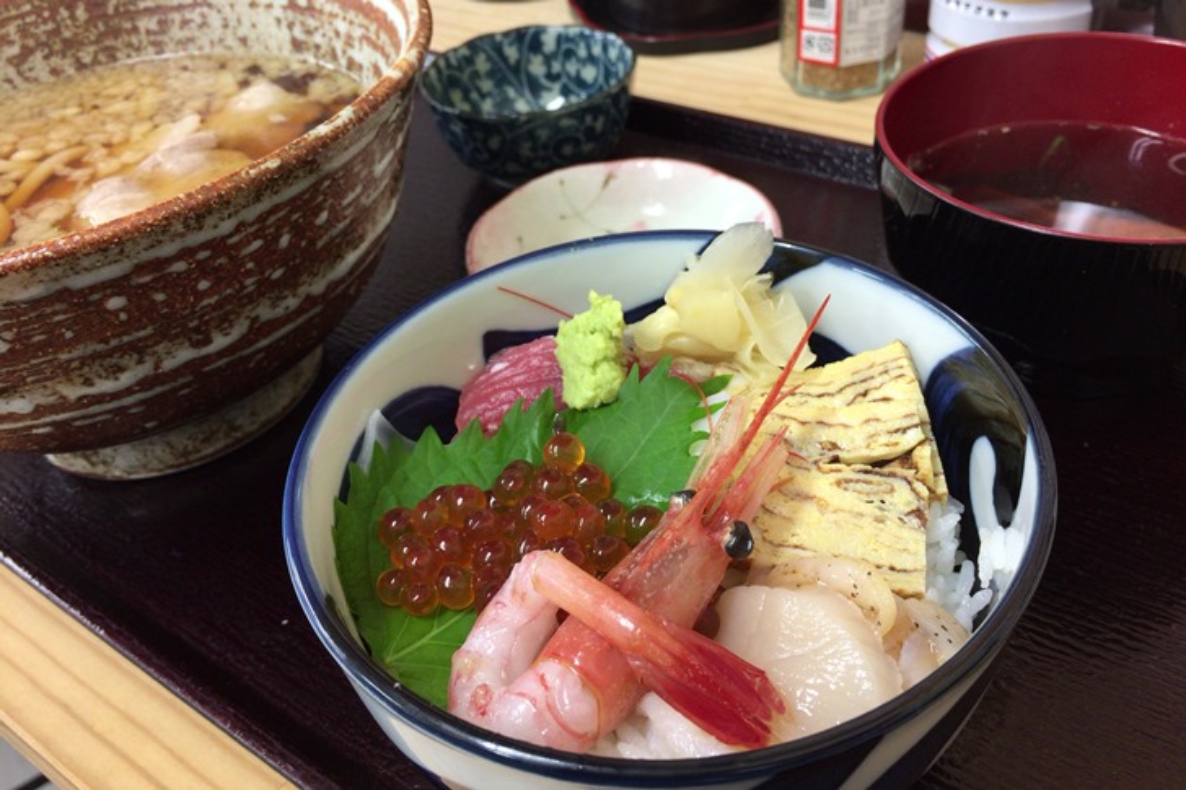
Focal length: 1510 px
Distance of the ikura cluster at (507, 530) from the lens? about 28.4 centimetres
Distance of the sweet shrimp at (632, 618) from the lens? about 24.5 centimetres
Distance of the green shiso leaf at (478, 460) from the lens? about 30.1 centimetres
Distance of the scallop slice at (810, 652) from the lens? about 25.1 centimetres
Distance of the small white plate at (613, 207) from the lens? about 41.3 centimetres
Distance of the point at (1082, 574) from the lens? about 29.3 centimetres
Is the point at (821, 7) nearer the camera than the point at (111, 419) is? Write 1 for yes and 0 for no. 0
